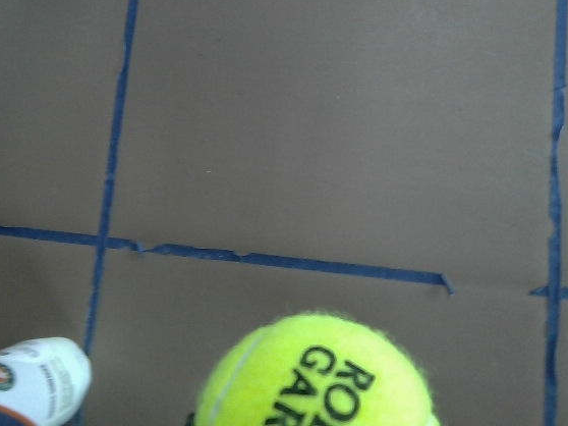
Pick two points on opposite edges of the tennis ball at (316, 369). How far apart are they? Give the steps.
Physical size ≈ 6.3 cm
Opposite edges: (214, 369), (416, 369)
Size in pixels = 416 − 214 = 202 px
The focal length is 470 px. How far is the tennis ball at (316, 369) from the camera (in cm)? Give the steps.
Depth = focal length × physical size ÷ size in pixels = 470 × 6.3 ÷ 202 = 14.7 cm
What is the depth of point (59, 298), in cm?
43.2
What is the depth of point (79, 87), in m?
0.456
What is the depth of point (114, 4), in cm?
46.4
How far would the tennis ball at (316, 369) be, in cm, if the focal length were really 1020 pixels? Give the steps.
Depth = focal length × physical size ÷ size in pixels = 1020 × 6.3 ÷ 202 = 31.8 cm
